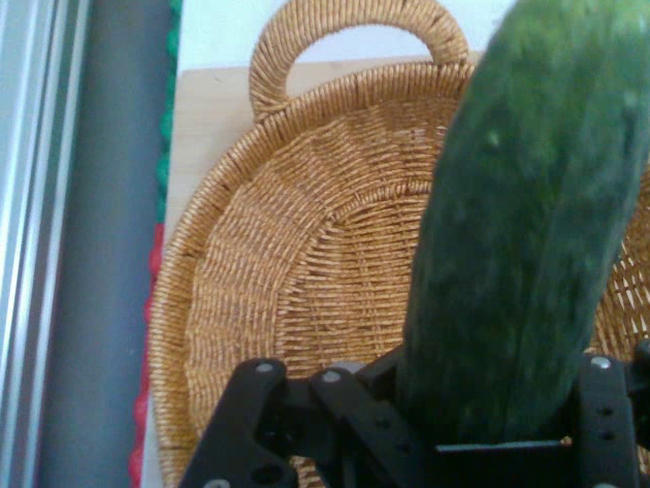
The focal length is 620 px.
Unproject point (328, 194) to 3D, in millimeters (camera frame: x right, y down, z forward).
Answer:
(2, -30, 371)

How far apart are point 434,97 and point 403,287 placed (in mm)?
108

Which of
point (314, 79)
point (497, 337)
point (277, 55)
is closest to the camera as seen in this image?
point (497, 337)

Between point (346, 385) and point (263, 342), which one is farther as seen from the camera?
point (263, 342)

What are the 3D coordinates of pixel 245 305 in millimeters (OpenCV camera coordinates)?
(-46, 36, 362)

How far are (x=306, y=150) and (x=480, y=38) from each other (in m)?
0.136

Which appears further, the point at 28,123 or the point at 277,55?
the point at 28,123

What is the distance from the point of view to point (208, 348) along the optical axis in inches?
13.51

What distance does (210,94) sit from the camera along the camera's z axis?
0.415 m

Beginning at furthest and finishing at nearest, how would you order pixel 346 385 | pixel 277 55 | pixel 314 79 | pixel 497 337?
pixel 314 79
pixel 277 55
pixel 346 385
pixel 497 337

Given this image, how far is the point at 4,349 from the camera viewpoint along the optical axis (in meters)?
0.405

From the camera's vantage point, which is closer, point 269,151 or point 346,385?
point 346,385

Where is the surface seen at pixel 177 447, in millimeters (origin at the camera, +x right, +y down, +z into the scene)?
(-71, 98, 304)

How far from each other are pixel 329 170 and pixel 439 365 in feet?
0.858

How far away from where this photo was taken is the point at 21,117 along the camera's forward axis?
44.0 centimetres

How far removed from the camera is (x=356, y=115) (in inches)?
13.25

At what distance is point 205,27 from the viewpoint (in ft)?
1.399

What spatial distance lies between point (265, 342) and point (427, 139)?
0.490ft

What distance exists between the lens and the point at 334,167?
0.365 metres

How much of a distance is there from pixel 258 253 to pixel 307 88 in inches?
4.50

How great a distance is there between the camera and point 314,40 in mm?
287

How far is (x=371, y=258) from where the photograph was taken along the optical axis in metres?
0.366
